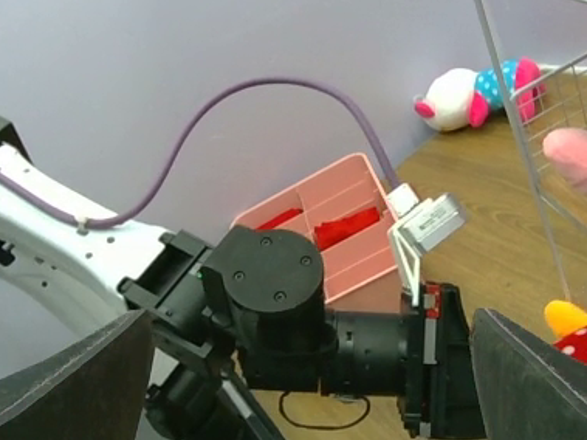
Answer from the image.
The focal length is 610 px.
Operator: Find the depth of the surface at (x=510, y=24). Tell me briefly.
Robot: The surface at (x=510, y=24) sits about 1044 millimeters away.
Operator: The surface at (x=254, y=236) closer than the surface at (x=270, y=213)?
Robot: Yes
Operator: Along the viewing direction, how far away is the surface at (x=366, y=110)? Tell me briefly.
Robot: It's roughly 1011 millimeters from the lens.
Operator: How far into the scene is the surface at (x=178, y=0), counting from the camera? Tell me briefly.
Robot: Estimated at 837 millimeters.
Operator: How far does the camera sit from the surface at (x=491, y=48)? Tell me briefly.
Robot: 359 millimeters from the camera.
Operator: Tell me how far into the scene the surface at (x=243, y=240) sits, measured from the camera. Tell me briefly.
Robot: Estimated at 356 millimeters.
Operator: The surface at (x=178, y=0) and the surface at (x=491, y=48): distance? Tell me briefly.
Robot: 582 millimeters or so.
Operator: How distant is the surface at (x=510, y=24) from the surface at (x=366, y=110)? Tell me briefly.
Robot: 303 millimeters or so.
